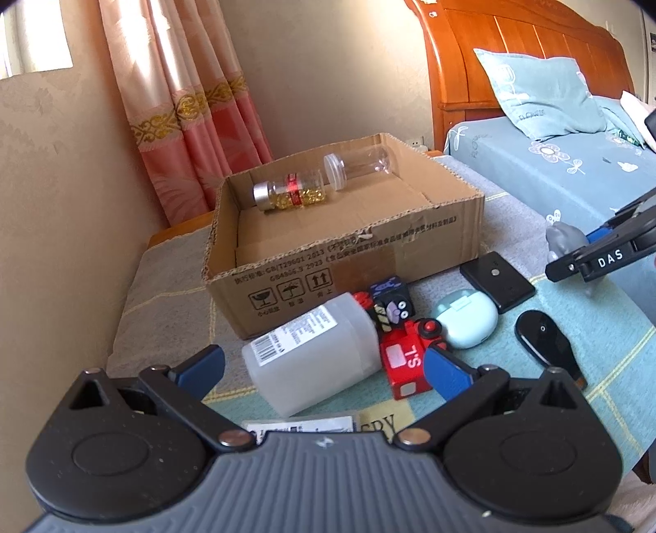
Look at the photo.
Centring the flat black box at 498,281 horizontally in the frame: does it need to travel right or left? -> Left
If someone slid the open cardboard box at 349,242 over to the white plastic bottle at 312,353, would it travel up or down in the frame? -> Down
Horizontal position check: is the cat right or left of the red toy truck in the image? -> Right
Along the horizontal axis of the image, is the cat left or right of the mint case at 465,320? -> Right
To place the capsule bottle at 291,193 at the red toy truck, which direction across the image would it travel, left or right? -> Right
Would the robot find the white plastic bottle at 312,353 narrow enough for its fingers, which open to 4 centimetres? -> No
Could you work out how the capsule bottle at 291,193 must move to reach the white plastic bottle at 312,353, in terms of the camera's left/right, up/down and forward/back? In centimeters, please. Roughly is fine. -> 4 centimetres right, 15 centimetres down, 21 centimetres back
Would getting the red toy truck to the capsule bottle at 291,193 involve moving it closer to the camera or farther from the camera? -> Farther
